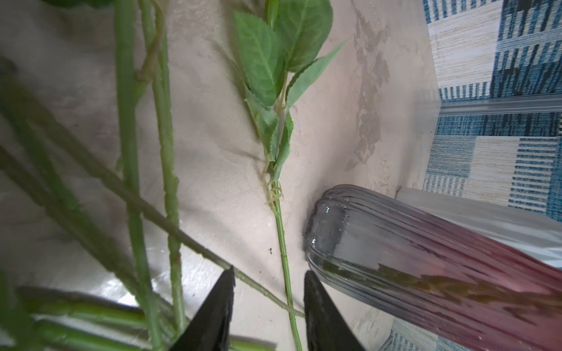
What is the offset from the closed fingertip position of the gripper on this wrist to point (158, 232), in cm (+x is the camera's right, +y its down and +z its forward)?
(-6.0, -1.8, 1.4)

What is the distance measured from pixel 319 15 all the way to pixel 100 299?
184 mm

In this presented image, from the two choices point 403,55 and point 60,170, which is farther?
point 403,55

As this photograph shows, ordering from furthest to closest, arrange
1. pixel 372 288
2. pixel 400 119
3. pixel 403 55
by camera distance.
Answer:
pixel 400 119, pixel 403 55, pixel 372 288

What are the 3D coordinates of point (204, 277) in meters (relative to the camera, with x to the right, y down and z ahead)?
(-0.044, 0.067, 0.132)

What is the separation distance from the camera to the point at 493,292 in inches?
4.79

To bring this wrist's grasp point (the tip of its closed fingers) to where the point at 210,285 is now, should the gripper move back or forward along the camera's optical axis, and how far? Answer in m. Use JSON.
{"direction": "forward", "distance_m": 0.042}

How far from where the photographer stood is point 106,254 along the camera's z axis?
0.093m

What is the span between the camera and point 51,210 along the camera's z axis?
79 mm

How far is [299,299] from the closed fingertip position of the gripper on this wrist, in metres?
0.149

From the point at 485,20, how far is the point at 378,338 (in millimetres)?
715

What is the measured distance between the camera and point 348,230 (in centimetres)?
17.6

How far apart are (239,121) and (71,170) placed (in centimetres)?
8.6

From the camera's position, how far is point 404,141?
0.414 m

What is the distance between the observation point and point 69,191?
81mm

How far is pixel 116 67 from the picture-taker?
87 mm

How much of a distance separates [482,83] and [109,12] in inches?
32.34

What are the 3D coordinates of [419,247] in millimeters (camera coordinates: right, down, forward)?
(112, 55, 147)

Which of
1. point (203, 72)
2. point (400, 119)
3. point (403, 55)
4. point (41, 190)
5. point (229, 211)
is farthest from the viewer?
point (400, 119)

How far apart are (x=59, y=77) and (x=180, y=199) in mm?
69

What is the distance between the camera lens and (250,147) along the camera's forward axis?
0.141 metres

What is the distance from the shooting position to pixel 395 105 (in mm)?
343

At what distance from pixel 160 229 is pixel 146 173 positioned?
0.030 m

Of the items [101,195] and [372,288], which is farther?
[372,288]

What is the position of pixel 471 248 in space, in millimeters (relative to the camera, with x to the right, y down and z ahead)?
(138, 50, 134)

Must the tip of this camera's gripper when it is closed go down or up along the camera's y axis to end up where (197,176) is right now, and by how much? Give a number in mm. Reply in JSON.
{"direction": "up", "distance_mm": 47}
